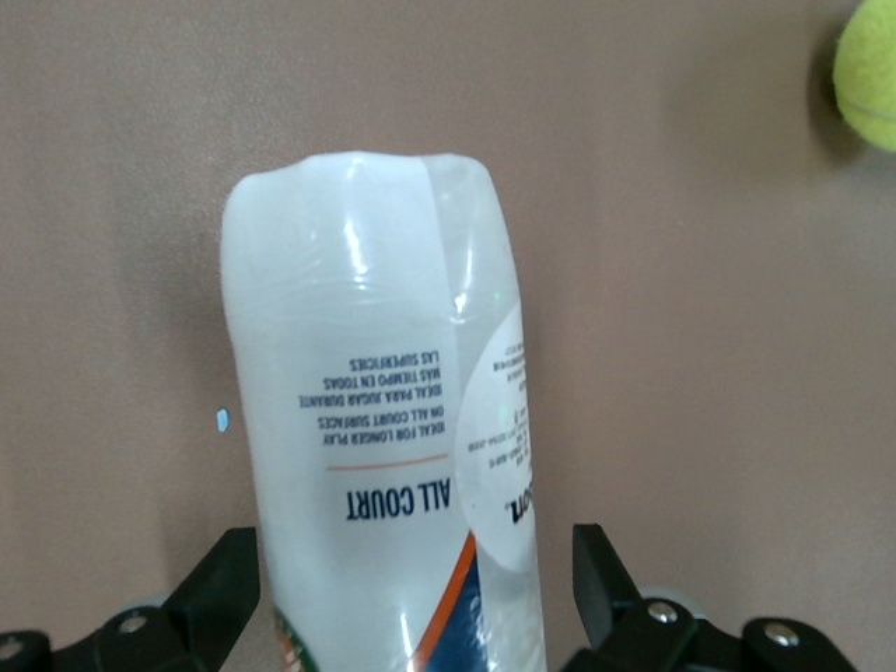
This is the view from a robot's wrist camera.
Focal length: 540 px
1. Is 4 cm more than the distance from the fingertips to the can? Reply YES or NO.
NO.
